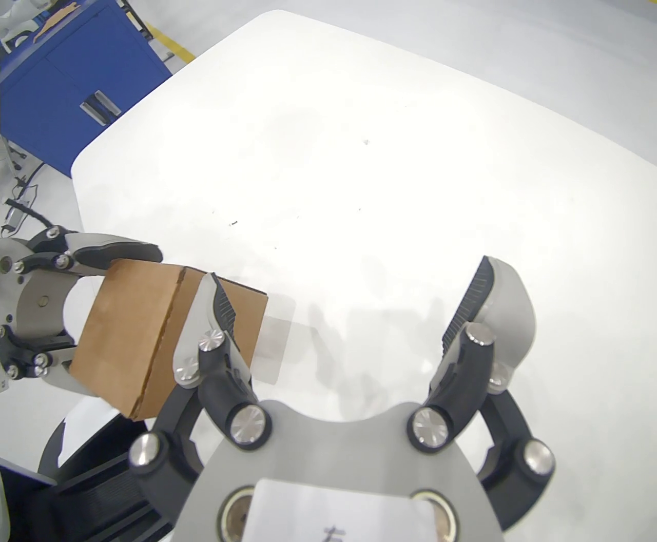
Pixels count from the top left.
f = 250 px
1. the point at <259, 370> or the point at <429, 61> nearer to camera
The point at <259, 370>
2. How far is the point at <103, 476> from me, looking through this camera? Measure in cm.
Around 53.3 centimeters
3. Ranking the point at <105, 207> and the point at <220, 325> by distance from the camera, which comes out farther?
The point at <105, 207>
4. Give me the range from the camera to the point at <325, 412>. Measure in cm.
Around 21.8 centimeters
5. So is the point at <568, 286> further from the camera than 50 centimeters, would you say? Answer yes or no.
No
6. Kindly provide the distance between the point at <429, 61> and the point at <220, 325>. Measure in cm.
Around 46.7 centimeters
